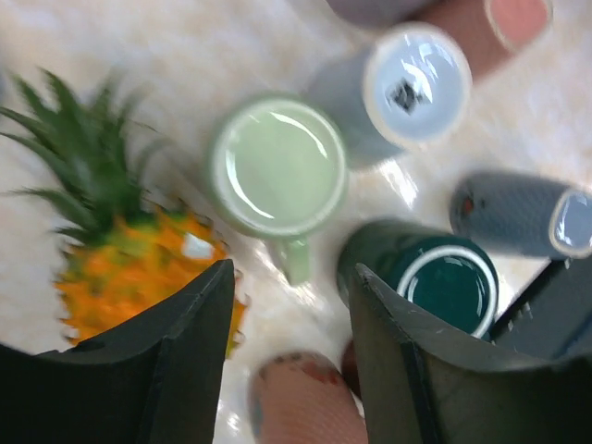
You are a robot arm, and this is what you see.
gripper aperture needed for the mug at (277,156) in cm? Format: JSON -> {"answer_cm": 7.5}
